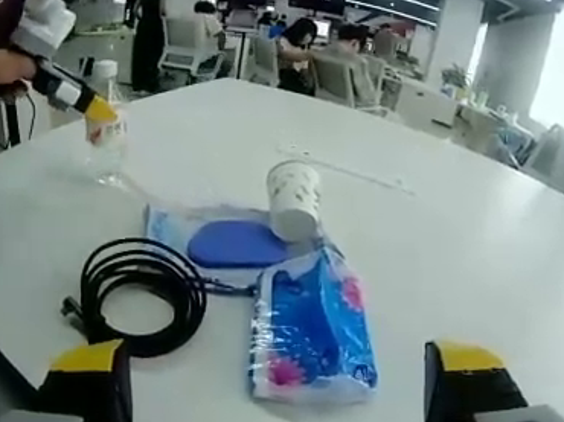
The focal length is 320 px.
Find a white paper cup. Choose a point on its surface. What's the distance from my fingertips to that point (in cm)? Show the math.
Where the fingertips would meet: at (303, 339), depth ≈ 12.8 cm
White paper cup: at (293, 180), depth ≈ 37.6 cm
Forward = object depth − fingertip depth = 37.6 − 12.8 = 24.8 cm
Right of the fingertips ≈ 0.9 cm
Down from the fingertips ≈ -8.8 cm
Straight-line distance = √(forward² + right² + down²) = √(24.8² + 0.9² + (-8.8)²) = 26.3 cm
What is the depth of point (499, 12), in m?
3.862
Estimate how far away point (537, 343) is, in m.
0.284
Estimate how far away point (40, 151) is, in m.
0.483
